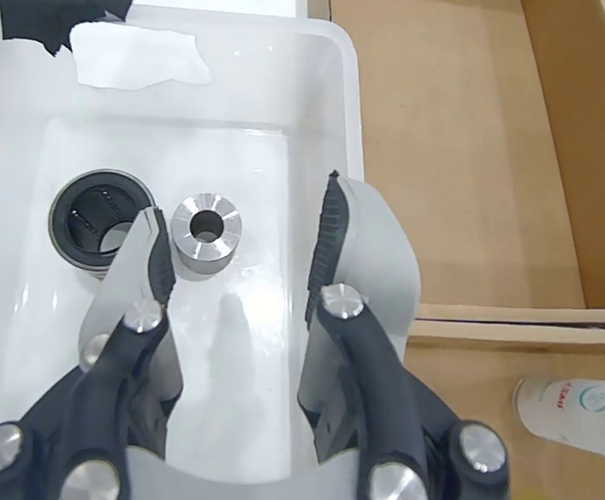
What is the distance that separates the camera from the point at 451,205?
30.8 cm

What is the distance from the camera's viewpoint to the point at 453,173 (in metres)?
0.315

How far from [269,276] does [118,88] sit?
0.508ft

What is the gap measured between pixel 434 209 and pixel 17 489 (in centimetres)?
28.8

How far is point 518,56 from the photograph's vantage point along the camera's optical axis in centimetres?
35.3

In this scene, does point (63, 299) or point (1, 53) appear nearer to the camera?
point (1, 53)

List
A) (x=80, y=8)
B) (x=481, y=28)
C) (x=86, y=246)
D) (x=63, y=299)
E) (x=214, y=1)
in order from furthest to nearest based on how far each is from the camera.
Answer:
(x=481, y=28), (x=214, y=1), (x=63, y=299), (x=86, y=246), (x=80, y=8)

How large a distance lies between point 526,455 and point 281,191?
0.238m

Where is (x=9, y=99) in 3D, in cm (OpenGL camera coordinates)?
(-18.9, 9.6, -23.5)

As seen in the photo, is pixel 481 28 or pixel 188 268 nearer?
pixel 188 268

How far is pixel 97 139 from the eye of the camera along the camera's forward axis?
0.867 ft

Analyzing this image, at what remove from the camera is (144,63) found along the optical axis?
0.218 metres

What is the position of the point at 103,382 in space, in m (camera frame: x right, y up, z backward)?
(-0.037, -0.024, -0.073)

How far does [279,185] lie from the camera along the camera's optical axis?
28.7cm

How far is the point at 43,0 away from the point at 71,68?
1.89 inches

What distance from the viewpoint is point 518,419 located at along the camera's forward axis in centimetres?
28.7

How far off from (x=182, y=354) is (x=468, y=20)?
0.360 metres

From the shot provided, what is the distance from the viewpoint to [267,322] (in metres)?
0.268

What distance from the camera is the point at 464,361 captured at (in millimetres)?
286

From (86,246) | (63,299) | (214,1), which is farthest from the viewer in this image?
(214,1)

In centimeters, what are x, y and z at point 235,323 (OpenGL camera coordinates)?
(-4.4, -4.7, -26.3)

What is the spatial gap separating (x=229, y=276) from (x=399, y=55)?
226mm

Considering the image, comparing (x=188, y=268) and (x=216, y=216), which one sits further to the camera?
(x=188, y=268)
